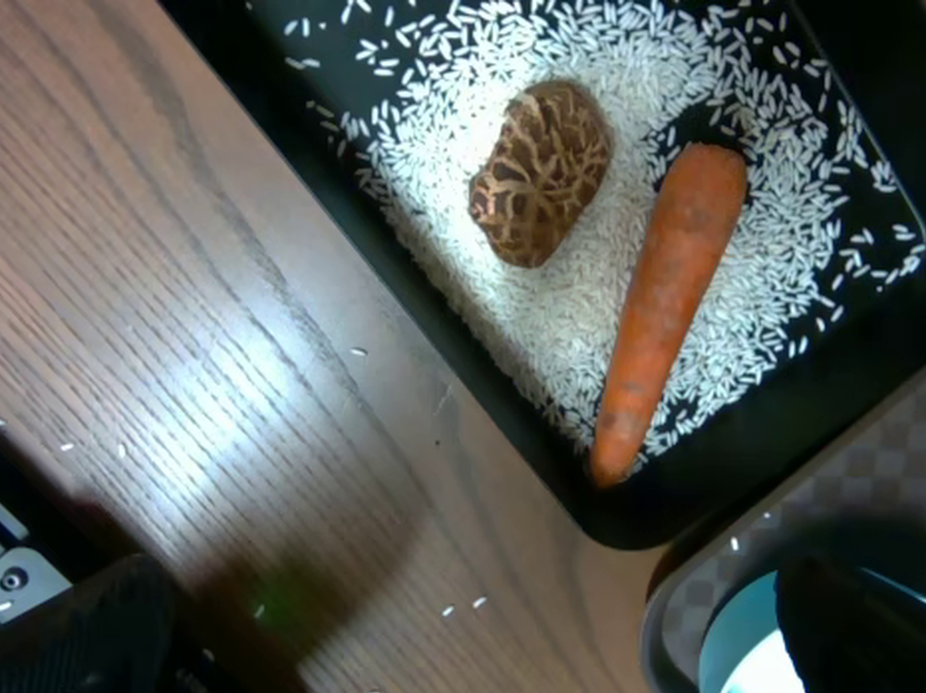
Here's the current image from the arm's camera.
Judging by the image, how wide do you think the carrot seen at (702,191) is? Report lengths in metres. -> 0.024 metres.
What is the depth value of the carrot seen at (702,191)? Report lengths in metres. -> 0.221 metres.
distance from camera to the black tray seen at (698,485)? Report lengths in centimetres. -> 26.2 centimetres.
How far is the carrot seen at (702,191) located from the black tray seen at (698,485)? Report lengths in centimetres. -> 11.7 centimetres.
